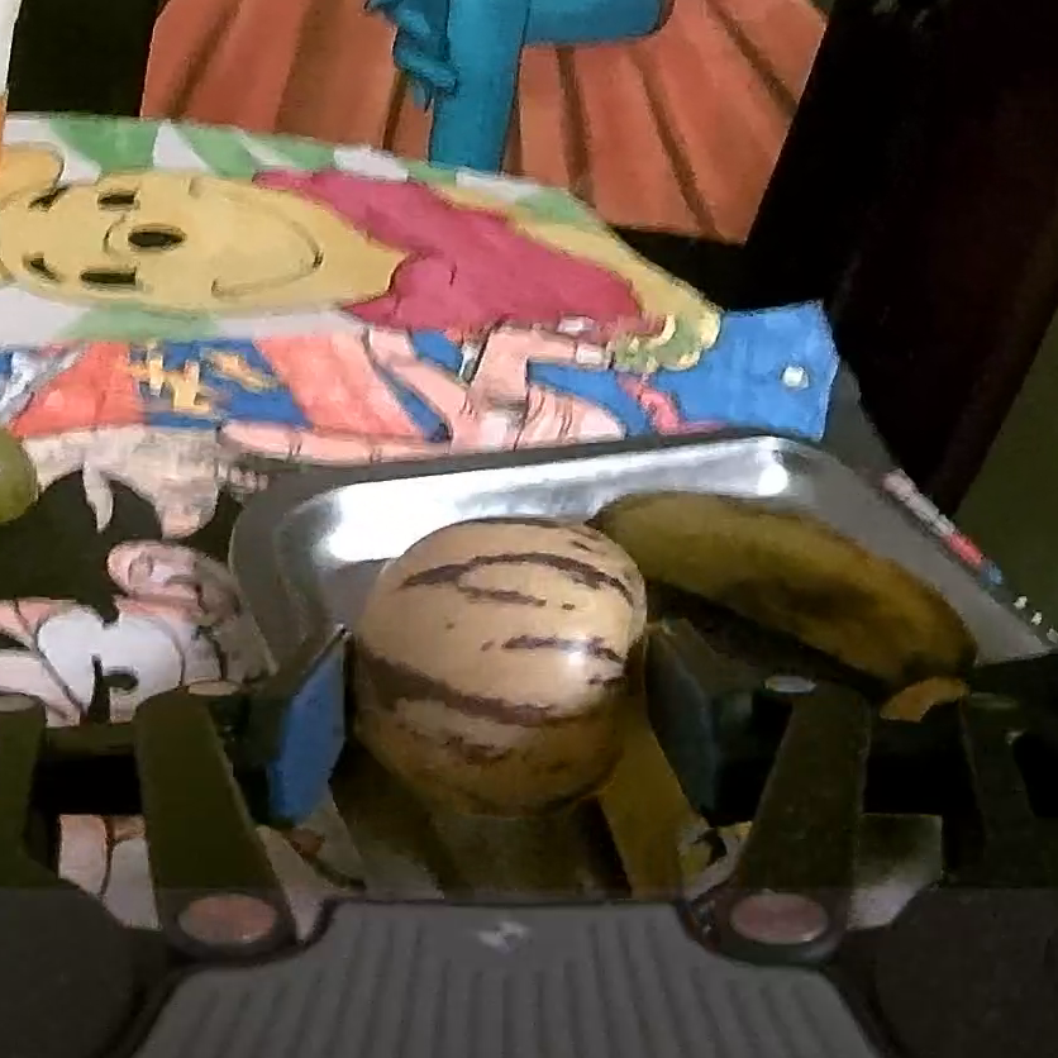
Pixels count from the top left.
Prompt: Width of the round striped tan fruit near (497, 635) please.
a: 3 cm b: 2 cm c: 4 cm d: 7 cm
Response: c

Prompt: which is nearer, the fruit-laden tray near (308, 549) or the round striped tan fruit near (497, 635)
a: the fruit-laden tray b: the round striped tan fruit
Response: b

